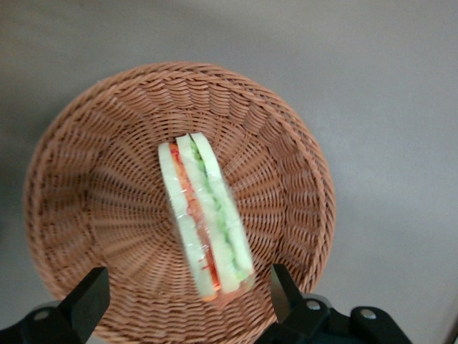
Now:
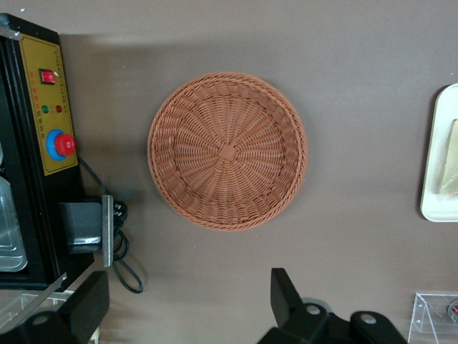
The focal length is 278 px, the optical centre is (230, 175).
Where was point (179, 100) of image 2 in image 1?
[134, 91]
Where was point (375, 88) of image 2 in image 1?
[438, 191]
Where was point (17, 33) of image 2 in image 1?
out of view
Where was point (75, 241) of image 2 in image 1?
out of view
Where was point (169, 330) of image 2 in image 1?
out of view
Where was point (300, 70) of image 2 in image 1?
[348, 124]
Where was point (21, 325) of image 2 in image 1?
on the gripper
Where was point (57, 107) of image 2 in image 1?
out of view
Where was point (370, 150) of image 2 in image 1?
[400, 276]
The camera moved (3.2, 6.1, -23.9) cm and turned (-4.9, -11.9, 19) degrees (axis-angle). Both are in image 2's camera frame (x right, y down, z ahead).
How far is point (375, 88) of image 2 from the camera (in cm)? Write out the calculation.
Same point in image 1: (438, 191)
Lens distortion: small
Corrected for the turn = (438, 191) rotated by (4.9, 11.9, -19) degrees = (536, 74)
Shift in x = 536 - 375 = 161 px
Pixels from centre = 536 - 230 = 306 px
Depth = (focal length · move right - pixels from centre · move ahead) / shift = (278 · 3.2 - 306 · (-23.9)) / 161 = (889.6 - (-7313.4)) / 161 = 8203 / 161 = 51.0 cm
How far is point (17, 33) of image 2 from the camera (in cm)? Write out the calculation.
Same point in image 1: out of view, so can't triangulate
Depth by eye ≈ 42.9 cm
